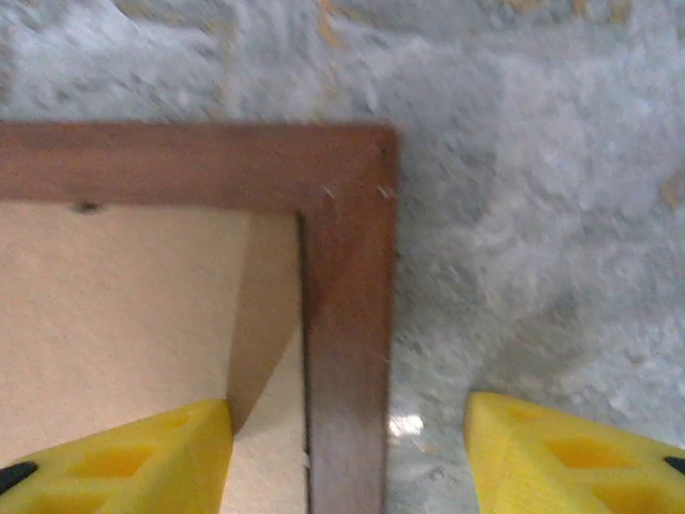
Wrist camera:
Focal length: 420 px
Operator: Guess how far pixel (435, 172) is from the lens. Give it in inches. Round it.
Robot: 3 in
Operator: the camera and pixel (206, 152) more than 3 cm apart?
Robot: yes
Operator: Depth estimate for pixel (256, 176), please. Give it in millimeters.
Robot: 69 mm
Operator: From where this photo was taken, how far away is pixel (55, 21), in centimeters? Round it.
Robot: 8 cm
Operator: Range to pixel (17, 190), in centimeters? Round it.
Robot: 8 cm
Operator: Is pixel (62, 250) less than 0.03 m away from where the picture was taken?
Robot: no
